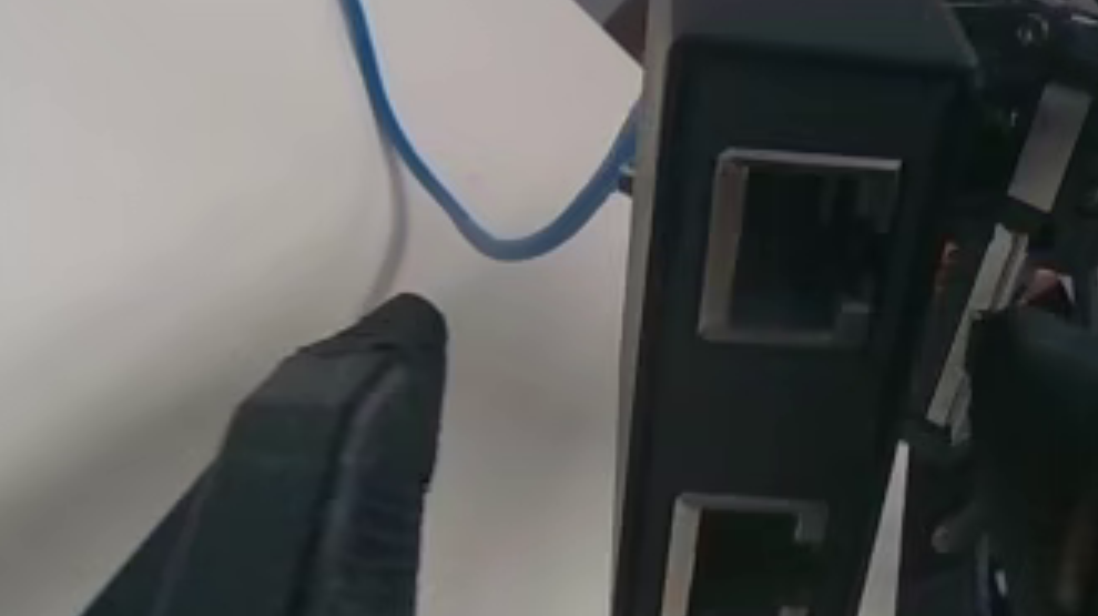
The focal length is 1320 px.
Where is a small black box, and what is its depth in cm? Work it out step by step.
Pixel: (806, 48)
Edges: (634, 265), (929, 287)
Size in pixels = √((929 - 634)² + (287 - 265)²) = 296 px
Physical size ≈ 2.2 cm
Distance = focal length × physical size / size in pixels = 1320 × 2.2 / 296 = 9.8 cm
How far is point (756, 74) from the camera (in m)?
0.092
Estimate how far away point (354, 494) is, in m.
0.073
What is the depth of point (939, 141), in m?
0.093
